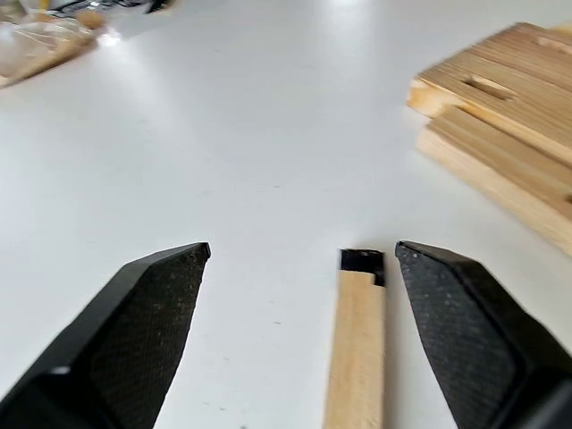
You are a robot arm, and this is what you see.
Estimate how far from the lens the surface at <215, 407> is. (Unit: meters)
around 0.137m
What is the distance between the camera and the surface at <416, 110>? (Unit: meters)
around 0.249m
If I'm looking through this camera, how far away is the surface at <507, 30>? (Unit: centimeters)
around 24.5cm
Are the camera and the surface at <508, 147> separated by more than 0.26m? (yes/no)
no
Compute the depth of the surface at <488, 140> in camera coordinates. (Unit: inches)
around 7.3in
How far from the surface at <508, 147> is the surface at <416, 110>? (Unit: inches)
around 3.7in
